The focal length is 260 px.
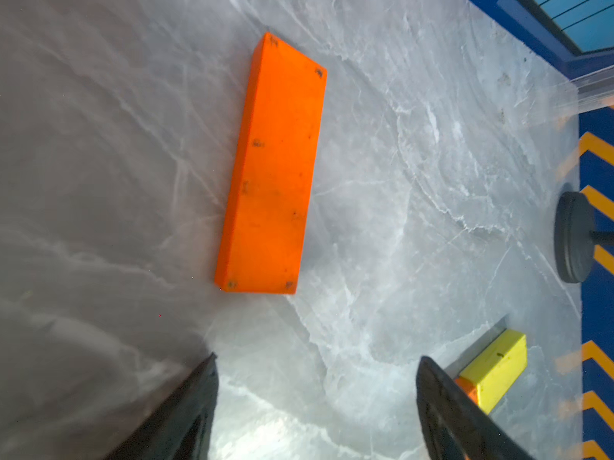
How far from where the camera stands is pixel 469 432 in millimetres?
66

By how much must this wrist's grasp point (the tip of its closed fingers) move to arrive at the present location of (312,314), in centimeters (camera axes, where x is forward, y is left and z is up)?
(2.5, 0.2, 1.2)

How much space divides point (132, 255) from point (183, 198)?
0.023 metres

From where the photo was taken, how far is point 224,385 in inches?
3.97

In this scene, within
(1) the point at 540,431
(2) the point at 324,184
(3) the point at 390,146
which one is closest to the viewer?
(2) the point at 324,184

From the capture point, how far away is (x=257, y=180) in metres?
0.094

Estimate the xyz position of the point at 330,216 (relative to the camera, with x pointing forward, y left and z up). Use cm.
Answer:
(12.5, -1.1, 0.6)

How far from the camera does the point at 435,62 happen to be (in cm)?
16.8

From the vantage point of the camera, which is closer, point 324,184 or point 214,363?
point 214,363

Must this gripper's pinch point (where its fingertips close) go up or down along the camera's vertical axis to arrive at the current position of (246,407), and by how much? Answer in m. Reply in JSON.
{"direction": "down", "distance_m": 0.017}

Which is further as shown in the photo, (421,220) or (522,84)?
(522,84)

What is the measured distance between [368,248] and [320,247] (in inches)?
1.26

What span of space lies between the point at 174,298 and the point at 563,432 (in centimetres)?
50.3

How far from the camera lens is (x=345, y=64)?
5.06 inches

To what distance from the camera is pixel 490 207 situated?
0.212 meters

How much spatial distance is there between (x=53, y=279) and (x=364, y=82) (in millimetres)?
146

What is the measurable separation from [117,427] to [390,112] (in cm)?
17.4

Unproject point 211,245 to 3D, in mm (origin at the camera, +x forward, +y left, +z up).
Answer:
(97, 35, -5)

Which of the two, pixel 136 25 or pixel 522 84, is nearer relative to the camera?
pixel 136 25

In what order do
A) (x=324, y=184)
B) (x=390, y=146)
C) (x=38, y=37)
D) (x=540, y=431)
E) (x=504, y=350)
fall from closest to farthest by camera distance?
(x=38, y=37)
(x=324, y=184)
(x=390, y=146)
(x=504, y=350)
(x=540, y=431)

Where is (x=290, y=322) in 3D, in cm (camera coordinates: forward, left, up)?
(11.5, 0.7, -3.8)

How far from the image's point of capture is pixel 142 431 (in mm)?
64

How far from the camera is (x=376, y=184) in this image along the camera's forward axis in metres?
0.141

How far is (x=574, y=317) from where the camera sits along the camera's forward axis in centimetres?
34.5

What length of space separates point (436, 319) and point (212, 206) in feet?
0.523

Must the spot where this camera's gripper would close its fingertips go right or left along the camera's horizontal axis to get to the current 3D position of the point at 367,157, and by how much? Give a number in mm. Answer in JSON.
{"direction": "right", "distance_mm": 28}

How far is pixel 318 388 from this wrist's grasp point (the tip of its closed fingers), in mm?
35
